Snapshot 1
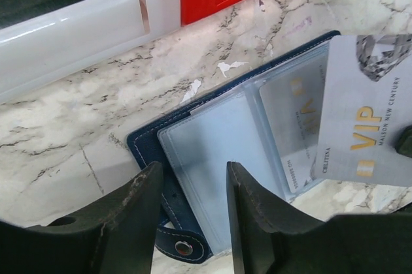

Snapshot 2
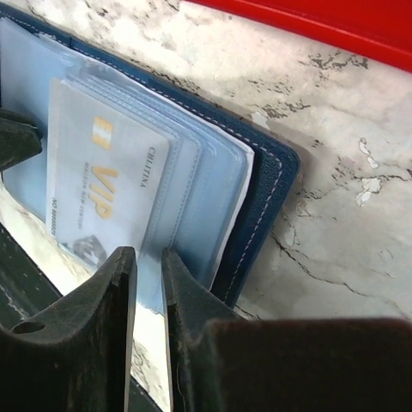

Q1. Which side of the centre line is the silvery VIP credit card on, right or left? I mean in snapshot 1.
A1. Right.

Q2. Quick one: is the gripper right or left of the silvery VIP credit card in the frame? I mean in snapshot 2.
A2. Right.

